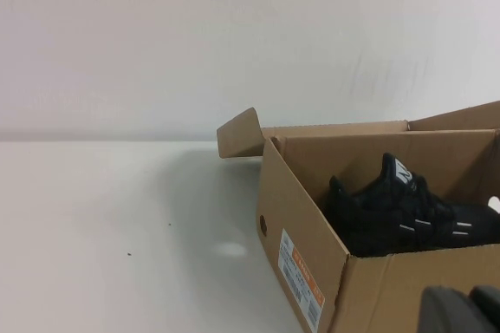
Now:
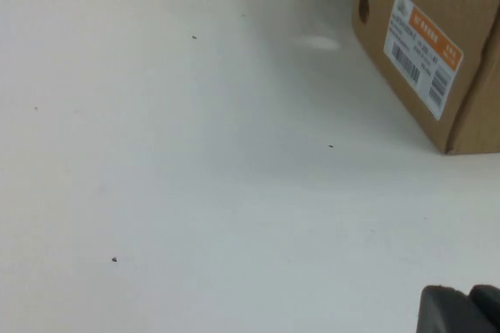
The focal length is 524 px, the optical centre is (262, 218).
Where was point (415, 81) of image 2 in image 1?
[299, 300]
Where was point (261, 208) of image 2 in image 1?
out of view
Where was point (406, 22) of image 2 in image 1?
[290, 254]
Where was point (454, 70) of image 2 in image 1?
[320, 307]
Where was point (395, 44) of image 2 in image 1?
[285, 266]
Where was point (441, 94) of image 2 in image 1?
[315, 320]
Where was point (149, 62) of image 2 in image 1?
[93, 287]
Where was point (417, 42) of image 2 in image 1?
[297, 273]
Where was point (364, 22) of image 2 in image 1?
[264, 235]
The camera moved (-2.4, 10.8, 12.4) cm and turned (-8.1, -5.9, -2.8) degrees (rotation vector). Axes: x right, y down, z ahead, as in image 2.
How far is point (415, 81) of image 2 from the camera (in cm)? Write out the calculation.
Same point in image 1: (299, 300)
Lens distortion: small
Corrected for the turn = (299, 300) rotated by (8.1, 5.9, 2.8) degrees = (351, 229)
Disparity in y = 229 - 81 = 148 px
Pixels from centre = 229 - 218 = 11 px
Depth = (focal length × move down - pixels from centre × move ahead) / disparity = (524 × 10.8 - 11 × 12.4) / 148 = (5659.2 - 136.4) / 148 = 5522.8 / 148 = 37.3 cm
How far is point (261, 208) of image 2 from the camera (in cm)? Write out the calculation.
Same point in image 1: out of view, so can't triangulate
Depth by eye ≈ 30.4 cm
